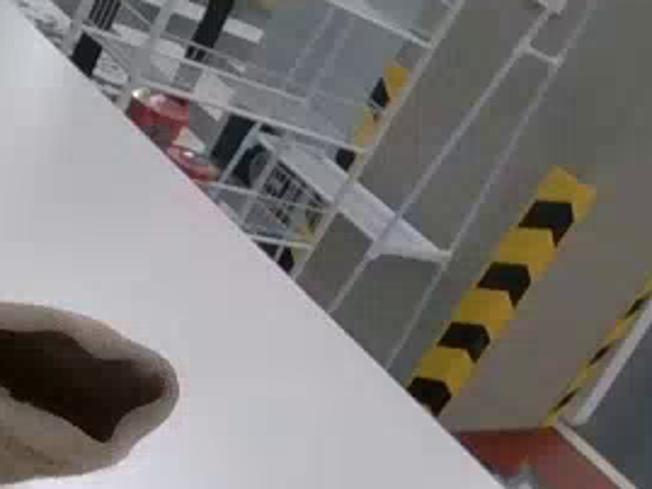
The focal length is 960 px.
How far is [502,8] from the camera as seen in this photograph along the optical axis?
254.8 centimetres

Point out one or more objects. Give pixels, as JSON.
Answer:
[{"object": "towel", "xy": [59, 388]}]

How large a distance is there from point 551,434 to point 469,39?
4.522ft

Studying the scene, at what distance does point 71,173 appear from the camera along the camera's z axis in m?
0.728

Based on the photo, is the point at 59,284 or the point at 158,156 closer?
the point at 59,284

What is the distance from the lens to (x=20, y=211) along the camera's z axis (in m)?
0.626

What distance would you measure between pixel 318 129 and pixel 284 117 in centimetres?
10.5

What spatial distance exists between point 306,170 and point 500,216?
509 mm

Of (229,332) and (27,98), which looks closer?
(229,332)

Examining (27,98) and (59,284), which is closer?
(59,284)

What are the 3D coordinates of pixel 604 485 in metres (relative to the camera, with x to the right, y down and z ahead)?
(0.873, 0.766, 3.048)

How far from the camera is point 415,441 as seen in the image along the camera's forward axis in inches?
24.20

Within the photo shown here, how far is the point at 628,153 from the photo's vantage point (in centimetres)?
242.6

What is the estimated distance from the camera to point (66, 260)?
1.950 feet

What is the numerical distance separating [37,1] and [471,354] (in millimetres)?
3473

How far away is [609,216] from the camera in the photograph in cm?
256.6

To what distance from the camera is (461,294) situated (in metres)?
2.549

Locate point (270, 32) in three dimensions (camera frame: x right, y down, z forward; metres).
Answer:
(-0.185, -0.676, 3.107)
